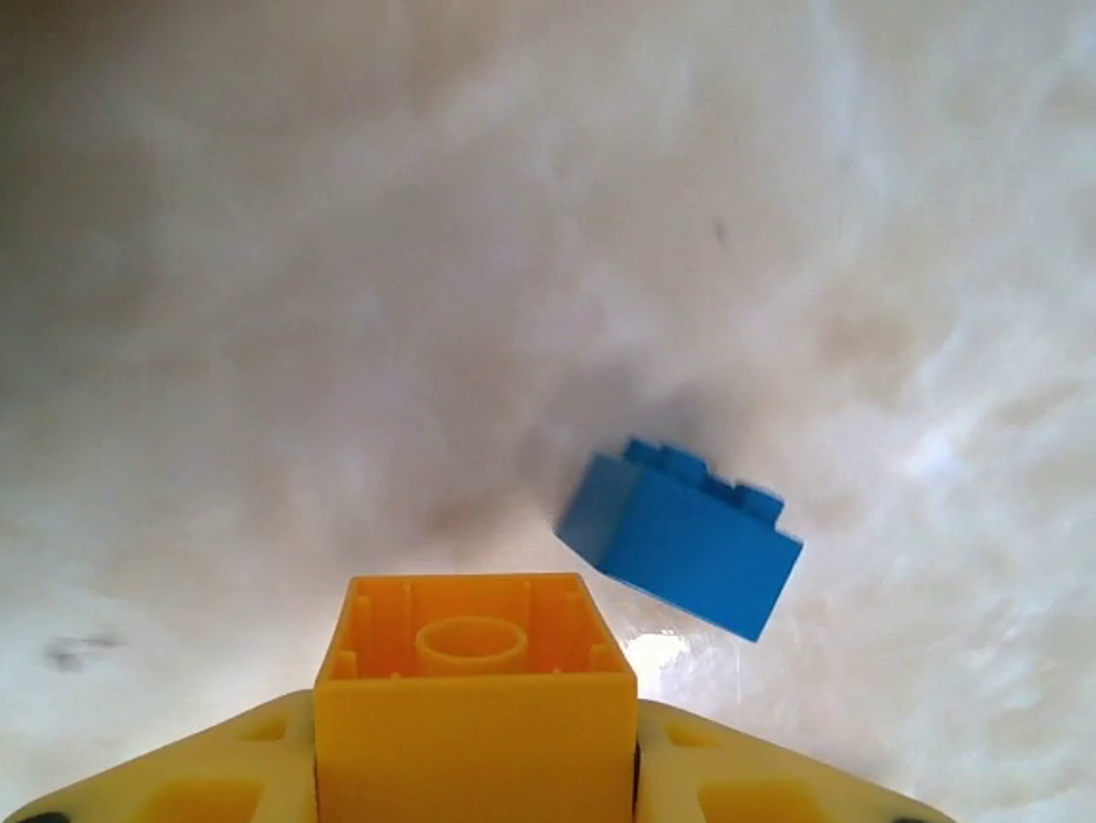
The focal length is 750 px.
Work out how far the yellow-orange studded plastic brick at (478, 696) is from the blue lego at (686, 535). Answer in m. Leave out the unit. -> 0.062
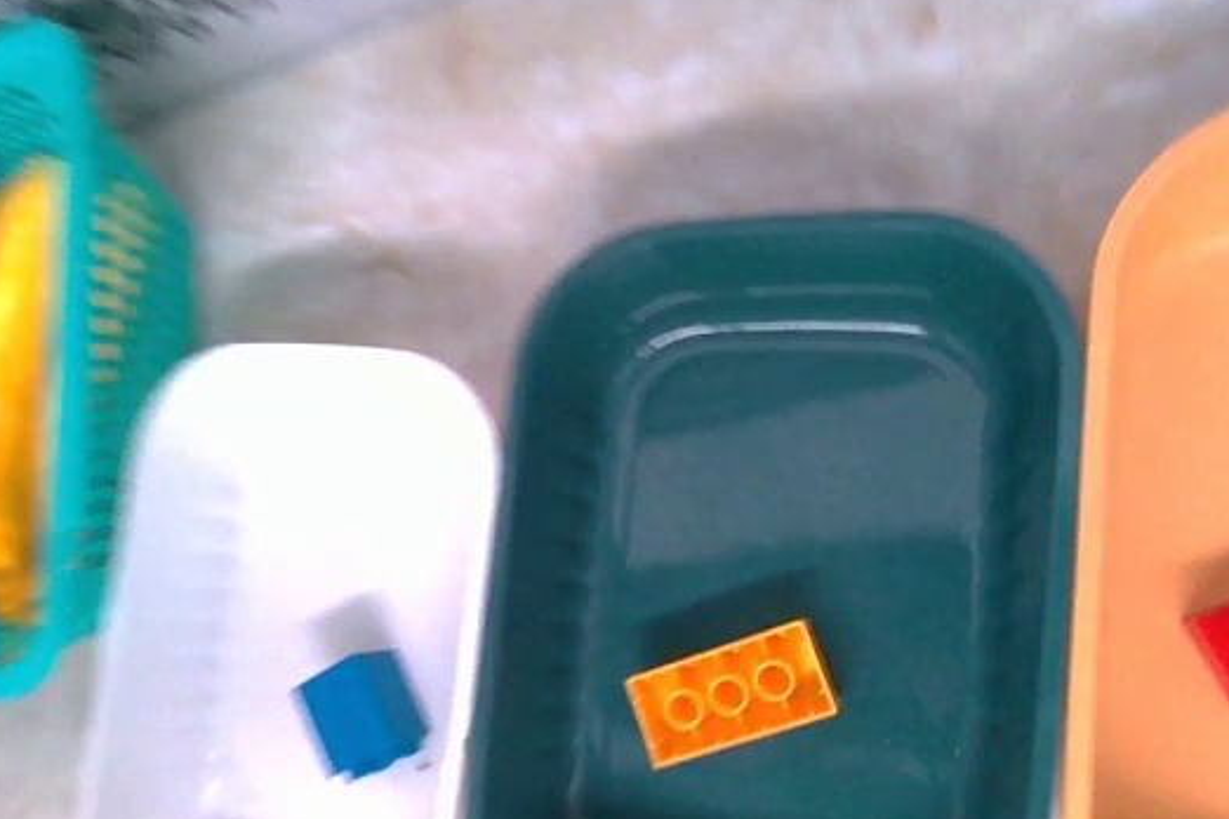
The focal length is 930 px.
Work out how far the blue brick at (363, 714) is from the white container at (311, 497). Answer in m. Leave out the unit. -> 0.106
